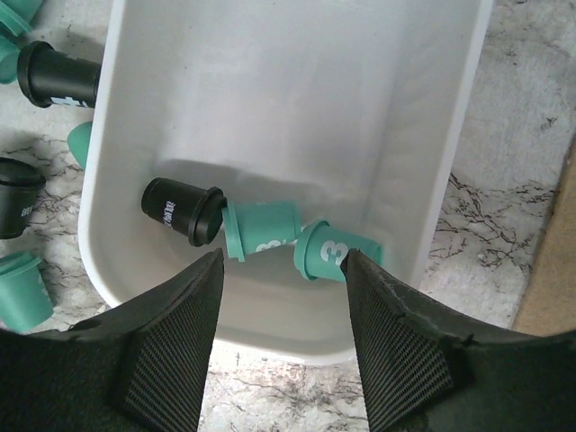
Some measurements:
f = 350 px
**Seen in this image, does the gripper lie right or left of the storage basket at pixel (108, 135)?**
right

**How must the black pod at pixel (180, 209) translate in the camera frame (left/right, up/down, forward/back) to arrive where the storage basket at pixel (108, 135) is? I need it in millimeters.**
25 mm to the left, 34 mm up, 30 mm back

